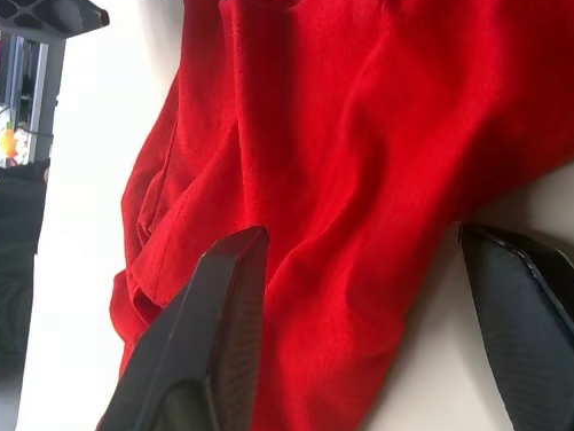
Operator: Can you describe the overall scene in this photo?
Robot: A crumpled piece of bright fabric, red in color, lies across a pale, smooth surface. Dark gripper parts reach in from the lower left and the right, with another dark object at the top left. Part of a cluttered background shows along the left edge.
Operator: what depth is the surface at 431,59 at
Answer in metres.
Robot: I'd estimate 0.084 m.
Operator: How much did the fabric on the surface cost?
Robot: The photo can't show that.
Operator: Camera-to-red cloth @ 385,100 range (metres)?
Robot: 0.096 m, roughly.
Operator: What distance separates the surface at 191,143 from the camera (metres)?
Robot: Roughly 0.156 m from the viewpoint.
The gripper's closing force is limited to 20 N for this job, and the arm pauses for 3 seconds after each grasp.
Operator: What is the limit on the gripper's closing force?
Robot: 20 N
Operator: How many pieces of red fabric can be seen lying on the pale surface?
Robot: One
